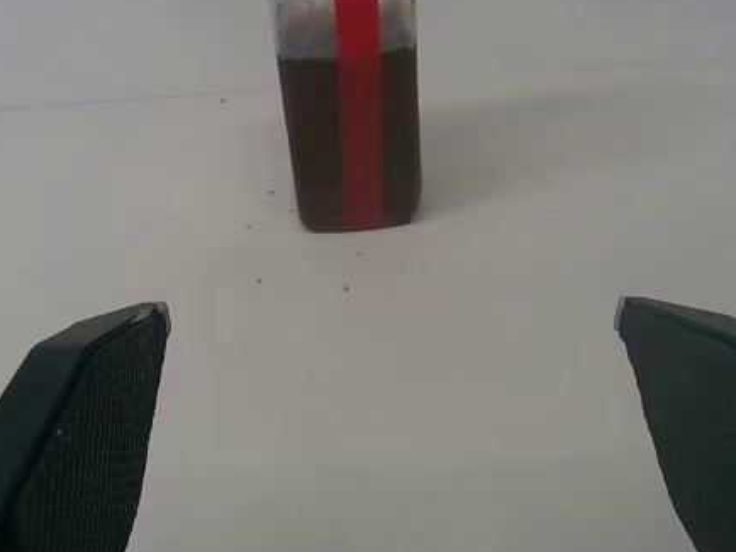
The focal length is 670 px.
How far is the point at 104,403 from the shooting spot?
0.246 ft

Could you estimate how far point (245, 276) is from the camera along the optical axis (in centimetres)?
20.1

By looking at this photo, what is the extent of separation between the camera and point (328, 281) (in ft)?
0.649

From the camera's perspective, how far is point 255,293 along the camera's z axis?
19.5 cm

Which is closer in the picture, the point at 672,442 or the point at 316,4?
the point at 672,442

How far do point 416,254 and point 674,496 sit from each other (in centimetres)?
12.4

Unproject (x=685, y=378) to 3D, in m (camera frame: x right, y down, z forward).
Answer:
(0.040, 0.013, 0.085)

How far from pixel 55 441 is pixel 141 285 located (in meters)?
0.143

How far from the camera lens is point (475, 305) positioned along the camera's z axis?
0.185 metres

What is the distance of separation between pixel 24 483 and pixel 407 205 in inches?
6.81

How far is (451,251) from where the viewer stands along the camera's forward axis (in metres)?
0.205

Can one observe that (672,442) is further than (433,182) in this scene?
No

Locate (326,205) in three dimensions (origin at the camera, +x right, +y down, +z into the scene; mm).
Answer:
(-13, -23, 218)

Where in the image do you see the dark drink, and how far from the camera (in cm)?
(317, 136), 20.8 cm

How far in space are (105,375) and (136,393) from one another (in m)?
0.011

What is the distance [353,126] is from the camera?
206 millimetres

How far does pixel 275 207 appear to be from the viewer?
9.07 inches
